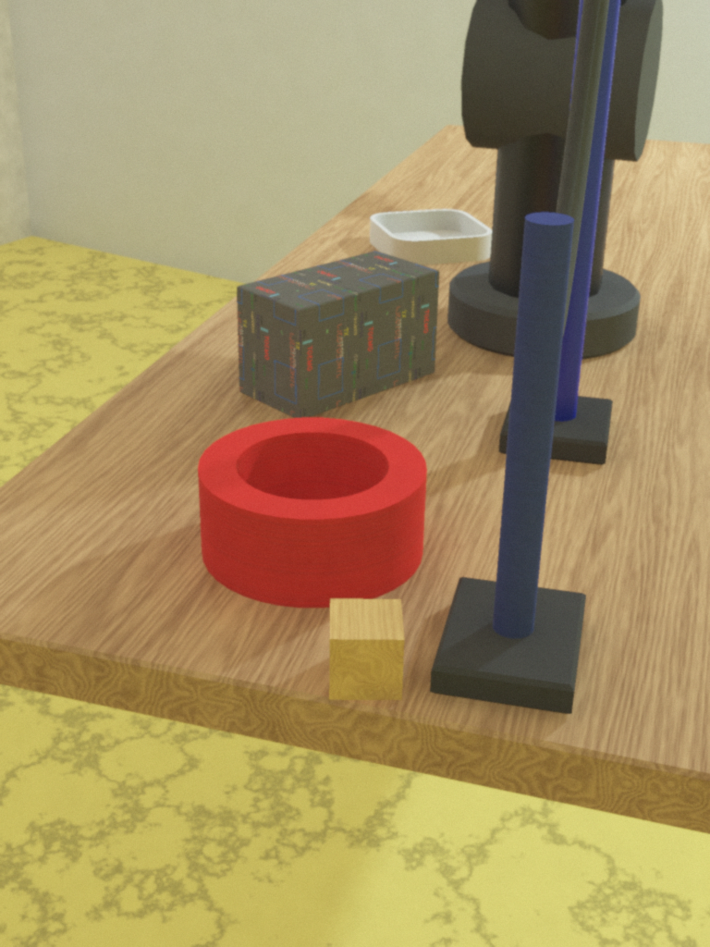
the box near [336, 332] compared to the tray near [431, 228], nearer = The box
3D distance between the cube near [366, 649] and the box near [336, 332] = 307 millimetres
the cube near [366, 649] camera depth = 503 millimetres
estimated depth of the spot at pixel [72, 540] = 630 millimetres
